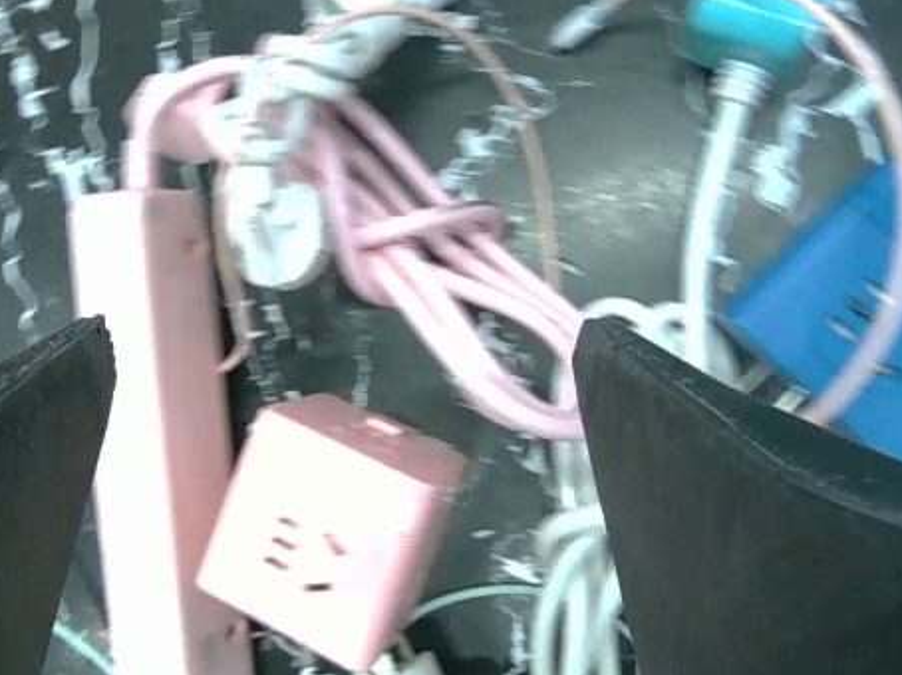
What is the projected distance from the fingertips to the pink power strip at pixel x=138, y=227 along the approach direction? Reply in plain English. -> I'd say 10.0 cm.
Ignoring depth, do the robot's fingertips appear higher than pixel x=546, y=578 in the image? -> Yes.
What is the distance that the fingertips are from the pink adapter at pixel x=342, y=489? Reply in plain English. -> Looks like 11.7 cm.
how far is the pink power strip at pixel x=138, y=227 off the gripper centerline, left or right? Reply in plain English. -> About 6.7 cm left.
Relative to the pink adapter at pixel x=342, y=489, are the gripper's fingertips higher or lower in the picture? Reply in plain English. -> The gripper's fingertips are higher in the picture.
